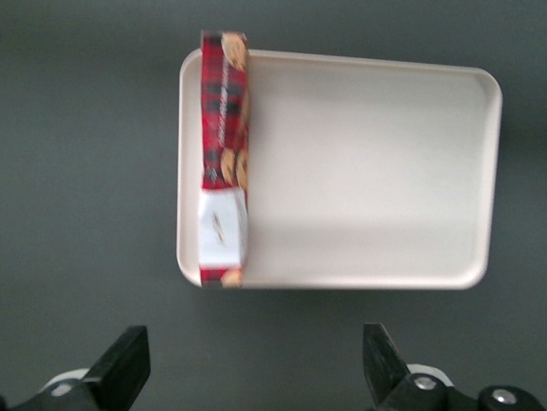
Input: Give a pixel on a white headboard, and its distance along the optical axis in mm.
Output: I can't see the white headboard here.
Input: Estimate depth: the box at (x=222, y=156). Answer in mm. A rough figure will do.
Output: Approximately 345 mm
